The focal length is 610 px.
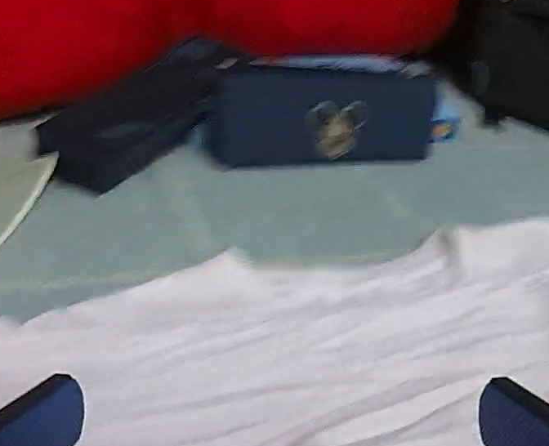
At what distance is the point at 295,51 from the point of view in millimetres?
635

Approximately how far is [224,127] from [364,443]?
11.21 inches

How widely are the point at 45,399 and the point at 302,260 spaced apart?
257mm

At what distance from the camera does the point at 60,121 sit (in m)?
0.45

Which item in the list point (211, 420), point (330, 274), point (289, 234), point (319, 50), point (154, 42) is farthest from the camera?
point (319, 50)

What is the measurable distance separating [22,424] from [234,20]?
537mm

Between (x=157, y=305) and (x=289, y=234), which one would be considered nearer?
(x=157, y=305)

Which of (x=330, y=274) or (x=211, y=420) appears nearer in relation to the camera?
(x=211, y=420)

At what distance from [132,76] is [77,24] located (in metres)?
0.08

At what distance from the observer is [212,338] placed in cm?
29.6

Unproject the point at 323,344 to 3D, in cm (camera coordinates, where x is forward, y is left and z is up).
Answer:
(29.6, -2.4, -6.0)

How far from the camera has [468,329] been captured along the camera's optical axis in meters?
0.31

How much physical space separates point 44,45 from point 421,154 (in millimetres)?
346

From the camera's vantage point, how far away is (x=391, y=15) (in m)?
0.67

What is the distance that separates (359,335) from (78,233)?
0.19m

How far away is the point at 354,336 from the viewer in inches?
11.87

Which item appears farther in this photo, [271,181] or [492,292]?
[271,181]

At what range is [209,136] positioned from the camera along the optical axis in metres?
0.47

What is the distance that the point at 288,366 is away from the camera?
0.28 m

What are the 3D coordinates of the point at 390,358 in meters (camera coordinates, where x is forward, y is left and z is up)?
(0.290, -0.057, -0.066)

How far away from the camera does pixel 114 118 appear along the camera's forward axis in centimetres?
46.0

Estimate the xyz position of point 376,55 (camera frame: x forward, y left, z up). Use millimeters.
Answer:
(693, -119, 197)

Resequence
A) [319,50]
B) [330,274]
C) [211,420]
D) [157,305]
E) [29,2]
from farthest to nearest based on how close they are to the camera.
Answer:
[319,50]
[29,2]
[330,274]
[157,305]
[211,420]
